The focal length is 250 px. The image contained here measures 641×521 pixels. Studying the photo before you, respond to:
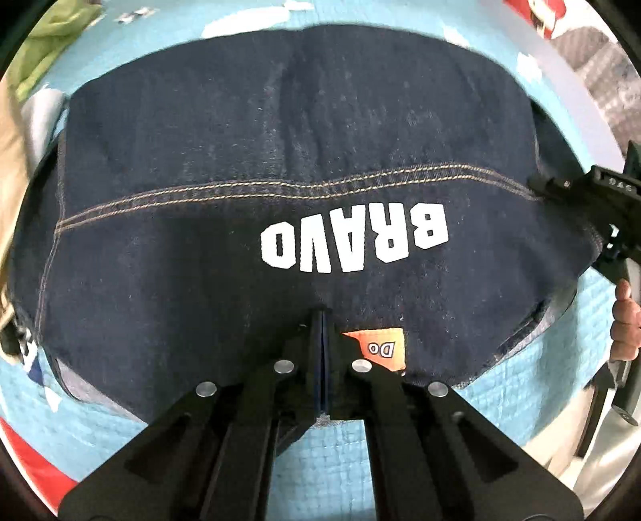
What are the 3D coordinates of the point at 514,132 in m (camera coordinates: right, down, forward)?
(0.168, -0.110, 0.141)

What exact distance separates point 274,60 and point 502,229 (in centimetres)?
19.2

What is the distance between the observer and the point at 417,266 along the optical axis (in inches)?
4.96

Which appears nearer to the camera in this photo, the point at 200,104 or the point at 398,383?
the point at 398,383

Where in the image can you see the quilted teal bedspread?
(332,460)

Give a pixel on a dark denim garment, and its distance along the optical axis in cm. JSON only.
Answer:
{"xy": [280, 168], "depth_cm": 12.2}

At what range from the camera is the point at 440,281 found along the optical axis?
0.127 meters

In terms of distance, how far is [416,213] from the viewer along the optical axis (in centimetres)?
12.7

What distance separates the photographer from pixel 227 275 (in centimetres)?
11.5

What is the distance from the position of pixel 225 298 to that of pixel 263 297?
1.9 cm

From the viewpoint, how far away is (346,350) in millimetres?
88

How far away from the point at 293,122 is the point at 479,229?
0.129 metres

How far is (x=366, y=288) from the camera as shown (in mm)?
123

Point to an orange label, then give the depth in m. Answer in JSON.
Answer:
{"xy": [379, 346], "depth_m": 0.118}

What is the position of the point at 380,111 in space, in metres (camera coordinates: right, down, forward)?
(0.036, -0.089, 0.126)

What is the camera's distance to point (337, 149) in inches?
4.94

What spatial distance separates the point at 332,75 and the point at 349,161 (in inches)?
2.56

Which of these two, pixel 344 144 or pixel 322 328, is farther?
pixel 344 144

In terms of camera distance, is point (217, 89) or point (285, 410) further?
point (217, 89)

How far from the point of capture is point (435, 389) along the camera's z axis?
0.204 ft
